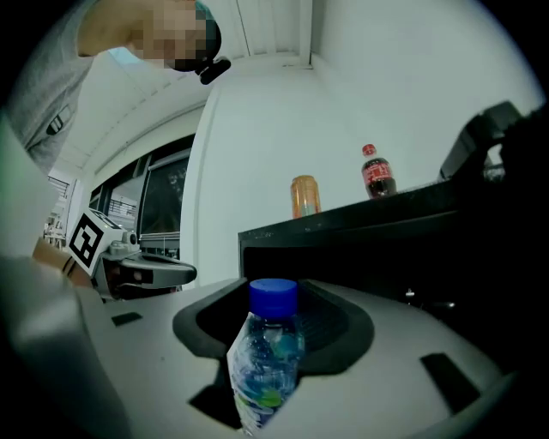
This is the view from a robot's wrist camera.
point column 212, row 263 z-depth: 572 millimeters
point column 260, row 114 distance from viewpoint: 735 millimeters
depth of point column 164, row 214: 980 millimeters
